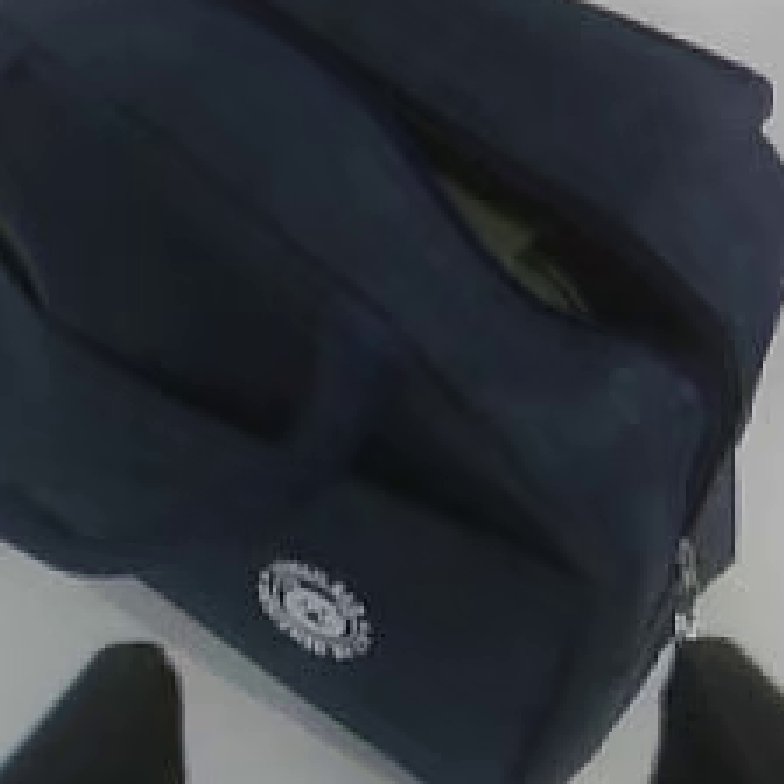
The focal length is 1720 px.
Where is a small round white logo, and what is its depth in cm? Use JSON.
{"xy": [302, 596], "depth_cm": 43.1}
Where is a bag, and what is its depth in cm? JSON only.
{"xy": [351, 264], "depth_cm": 35.5}
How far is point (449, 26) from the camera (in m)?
0.404
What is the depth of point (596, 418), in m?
0.361
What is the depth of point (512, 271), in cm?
37.2
